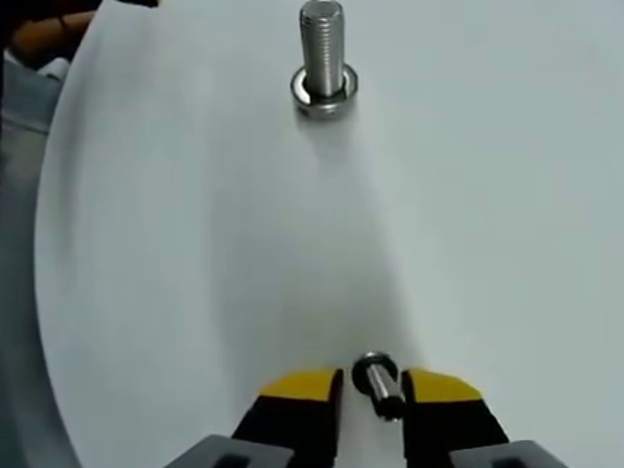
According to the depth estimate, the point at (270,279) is fifteen centimetres from the camera.
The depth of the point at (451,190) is fifteen centimetres.
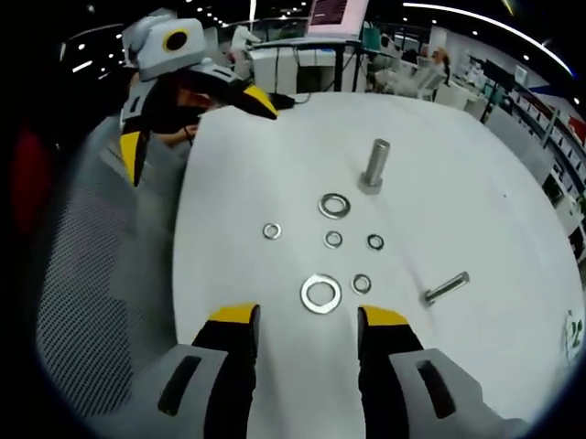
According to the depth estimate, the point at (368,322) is eight centimetres from the camera.
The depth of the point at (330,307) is fifteen centimetres.
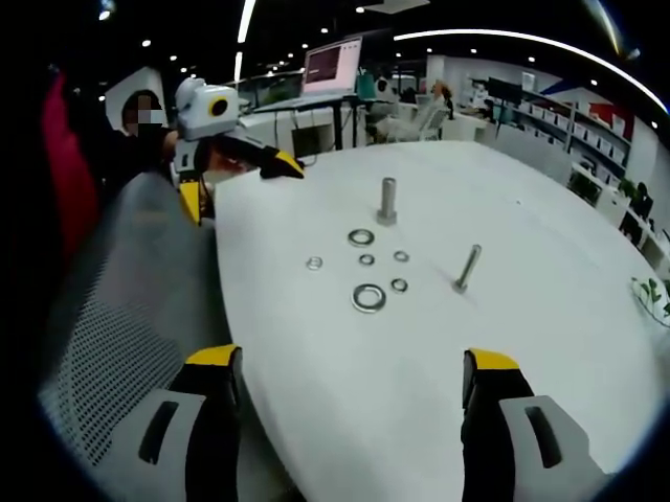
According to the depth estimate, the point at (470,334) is eighteen centimetres from the camera.
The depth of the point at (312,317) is twenty-one centimetres.
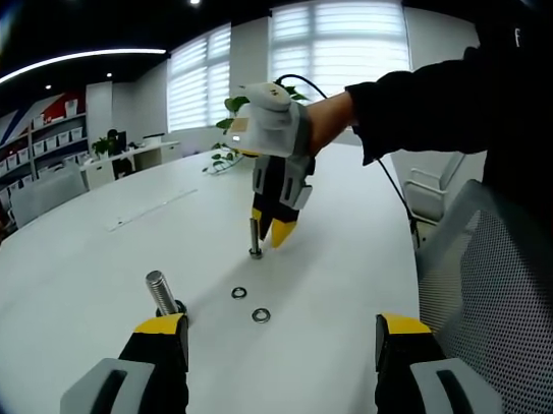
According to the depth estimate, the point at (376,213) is forty-six centimetres from the camera.
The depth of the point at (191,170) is eighty-seven centimetres.
